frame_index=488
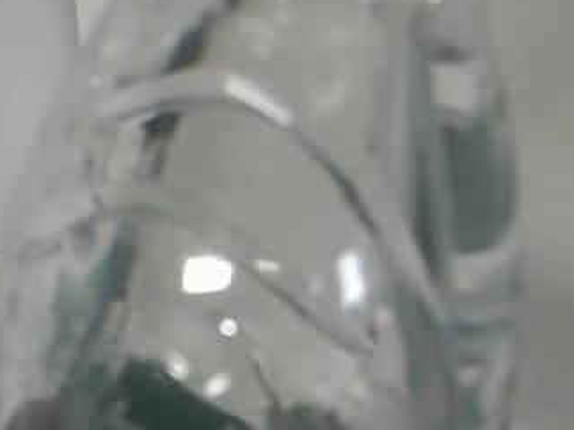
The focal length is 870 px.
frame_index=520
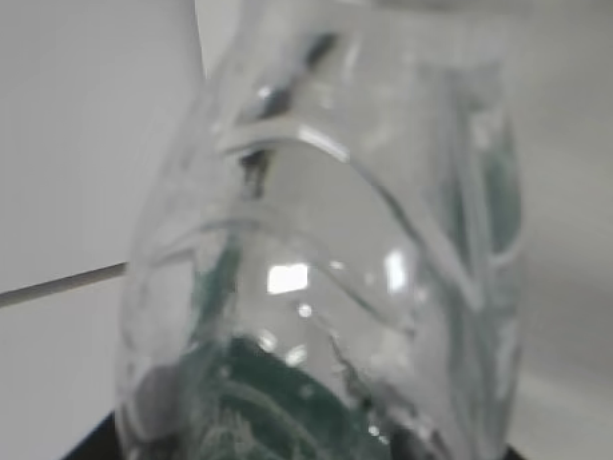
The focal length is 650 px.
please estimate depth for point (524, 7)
roughly 239 millimeters
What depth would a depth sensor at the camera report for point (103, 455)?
roughly 86 millimeters
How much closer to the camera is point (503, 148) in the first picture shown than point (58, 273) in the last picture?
130 millimeters
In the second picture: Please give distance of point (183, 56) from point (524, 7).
roughly 254 millimeters
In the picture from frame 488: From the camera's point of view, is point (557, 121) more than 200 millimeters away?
yes
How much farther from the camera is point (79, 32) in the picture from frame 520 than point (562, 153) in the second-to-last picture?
140 millimeters
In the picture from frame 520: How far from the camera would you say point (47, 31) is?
roughly 375 millimeters
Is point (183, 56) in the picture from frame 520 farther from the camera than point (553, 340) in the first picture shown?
yes
